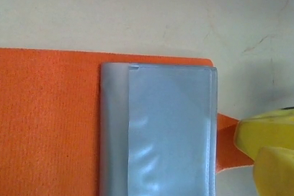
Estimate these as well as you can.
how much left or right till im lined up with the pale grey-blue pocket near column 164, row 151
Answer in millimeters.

That's 25 millimetres to the right.

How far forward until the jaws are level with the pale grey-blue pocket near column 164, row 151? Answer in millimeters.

Looks like 31 millimetres.

